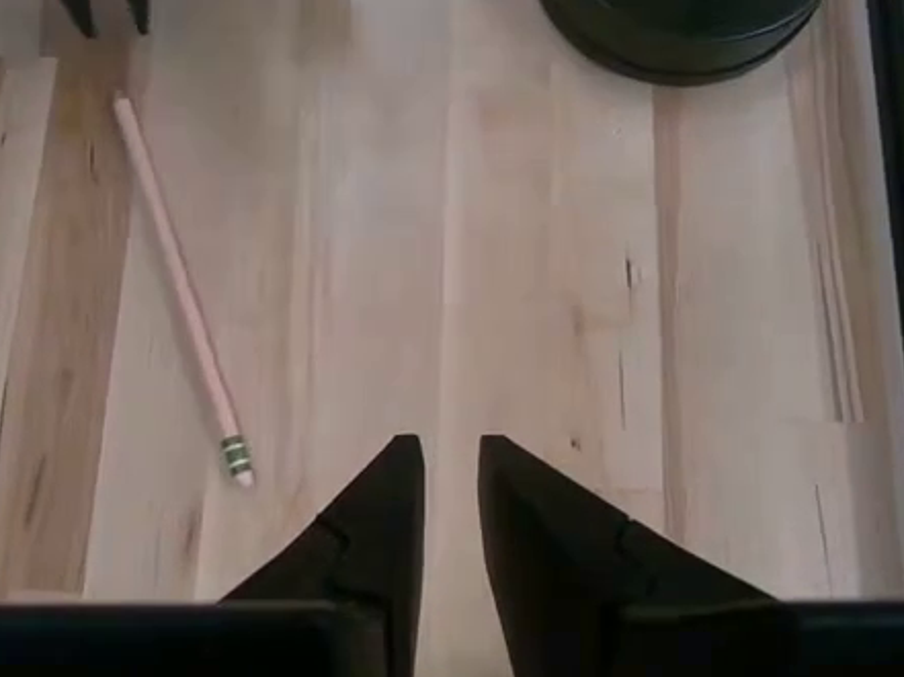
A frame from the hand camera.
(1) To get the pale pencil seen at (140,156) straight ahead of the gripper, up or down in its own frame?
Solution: up
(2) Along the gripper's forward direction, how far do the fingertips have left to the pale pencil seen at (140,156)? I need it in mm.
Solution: 208 millimeters
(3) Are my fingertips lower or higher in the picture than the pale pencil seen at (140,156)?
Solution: lower
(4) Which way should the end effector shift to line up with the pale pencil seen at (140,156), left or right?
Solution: left
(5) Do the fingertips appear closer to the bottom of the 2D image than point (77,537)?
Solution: no
